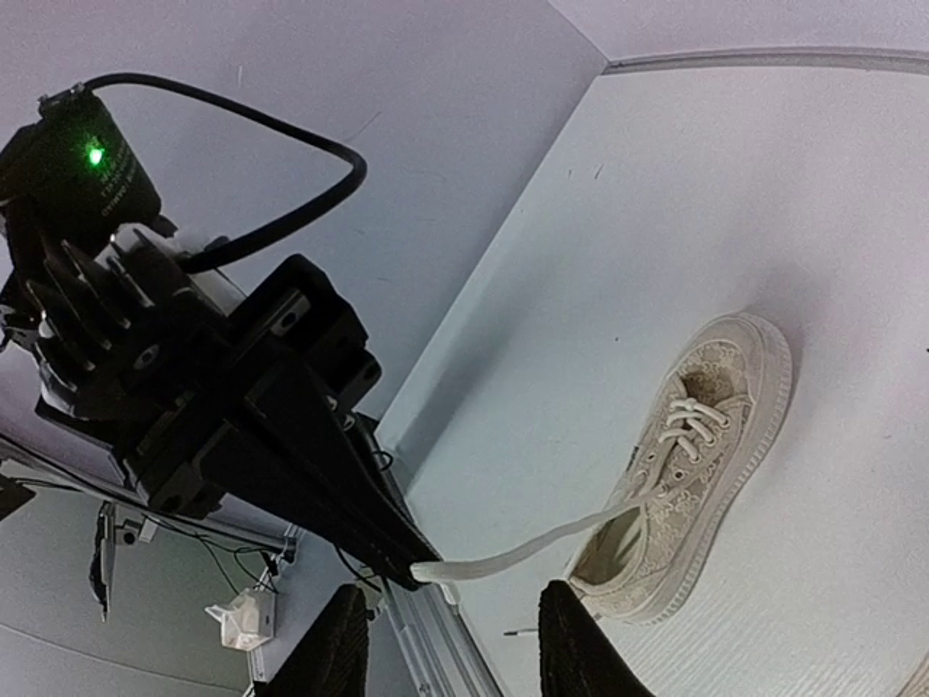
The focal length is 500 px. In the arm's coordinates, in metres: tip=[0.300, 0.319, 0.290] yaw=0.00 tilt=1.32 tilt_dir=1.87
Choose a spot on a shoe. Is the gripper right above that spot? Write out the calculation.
Shoe: at (720, 402)
Spot straight below the gripper: (798, 620)
Gap right in the image ≈ 0.001 m
Gap up in the image ≈ 0.156 m
Image right, in the arm's axes = (cos(yaw), sin(yaw)) = (cos(0.00), sin(0.00)) = (1.000, 0.000)
Image up, in the arm's axes = (-sin(yaw), cos(yaw)) = (0.000, 1.000)
Move = gap right × image right + gap up × image up = 0.001 × (1.000, 0.000) + 0.156 × (0.000, 1.000) = (0.001, 0.156) m
Goal = tip + move = (0.300, 0.319) + (0.001, 0.156) = (0.301, 0.475) m
Length of the move = √(0.001² + 0.156²) = 0.156 m
Lined up (within 0.02 m)? 0.156 ≥ 0.02, so no
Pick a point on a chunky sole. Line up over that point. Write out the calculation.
Chunky sole: at (762, 427)
Spot straight below the gripper: (798, 620)
Gap right in the image ≈ 0.021 m (measured parallel to the ground, though from here the point appears left of the landing spot)
Gap up in the image ≈ 0.131 m
Image right, in the arm's axes = (cos(yaw), sin(yaw)) = (cos(0.00), sin(0.00)) = (1.000, 0.000)
Image up, in the arm's axes = (-sin(yaw), cos(yaw)) = (0.000, 1.000)
Move = gap right × image right + gap up × image up = 0.021 × (1.000, 0.000) + 0.131 × (0.000, 1.000) = (0.021, 0.131) m
Goal = tip + move = (0.300, 0.319) + (0.021, 0.131) = (0.321, 0.450) m
Length of the move = √(0.021² + 0.131²) = 0.133 m
Lined up before the move (within 0.02 m)? 0.133 ≥ 0.02, so no
